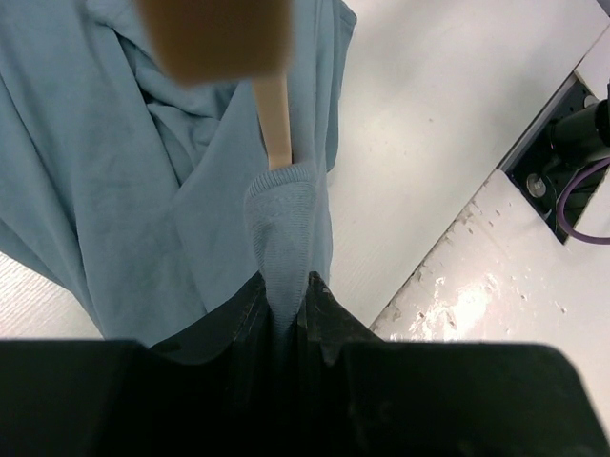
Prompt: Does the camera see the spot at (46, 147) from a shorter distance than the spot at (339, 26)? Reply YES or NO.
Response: YES.

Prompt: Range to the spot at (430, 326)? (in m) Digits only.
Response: 0.368

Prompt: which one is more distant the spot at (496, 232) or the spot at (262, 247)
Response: spot at (496, 232)

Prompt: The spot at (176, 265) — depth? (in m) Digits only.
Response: 0.280

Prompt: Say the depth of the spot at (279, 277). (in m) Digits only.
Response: 0.107

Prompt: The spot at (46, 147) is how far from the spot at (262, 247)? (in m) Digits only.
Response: 0.250

